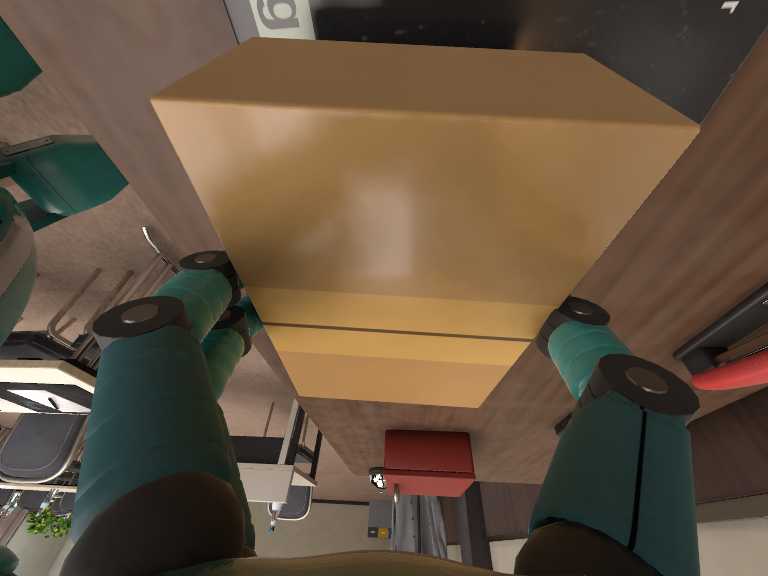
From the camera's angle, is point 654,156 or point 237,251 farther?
point 237,251

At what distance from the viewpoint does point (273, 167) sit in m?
0.07

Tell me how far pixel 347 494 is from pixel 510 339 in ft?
33.78

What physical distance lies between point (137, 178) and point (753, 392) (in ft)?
2.39

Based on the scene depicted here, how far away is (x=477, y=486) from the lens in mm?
2051

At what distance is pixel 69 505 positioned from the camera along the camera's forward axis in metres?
4.22

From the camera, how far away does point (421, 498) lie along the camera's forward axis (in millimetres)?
2788

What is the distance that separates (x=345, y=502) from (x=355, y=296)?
1191.8 cm

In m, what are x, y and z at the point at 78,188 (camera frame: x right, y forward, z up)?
(-0.556, 0.536, 0.181)

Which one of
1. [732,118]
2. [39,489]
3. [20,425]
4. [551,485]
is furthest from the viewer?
[39,489]

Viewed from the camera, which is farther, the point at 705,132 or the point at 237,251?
the point at 705,132

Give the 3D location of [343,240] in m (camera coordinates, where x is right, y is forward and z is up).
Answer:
(-0.011, 0.083, 0.013)

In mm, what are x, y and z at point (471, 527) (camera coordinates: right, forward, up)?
(567, 1908, -1551)

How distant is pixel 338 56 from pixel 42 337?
208.6 centimetres

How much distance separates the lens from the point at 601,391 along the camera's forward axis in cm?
7.3

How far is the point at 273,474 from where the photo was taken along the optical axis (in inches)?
74.55

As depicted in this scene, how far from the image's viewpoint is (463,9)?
0.12 meters

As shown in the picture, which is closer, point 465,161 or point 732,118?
point 465,161

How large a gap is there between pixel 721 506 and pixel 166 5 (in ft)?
2.77

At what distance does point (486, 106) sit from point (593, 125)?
21 mm

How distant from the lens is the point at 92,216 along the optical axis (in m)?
1.37

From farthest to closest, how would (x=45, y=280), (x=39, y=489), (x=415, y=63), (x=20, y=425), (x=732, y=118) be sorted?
(x=39, y=489) > (x=45, y=280) > (x=20, y=425) > (x=732, y=118) > (x=415, y=63)

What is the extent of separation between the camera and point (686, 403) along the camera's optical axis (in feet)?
0.22
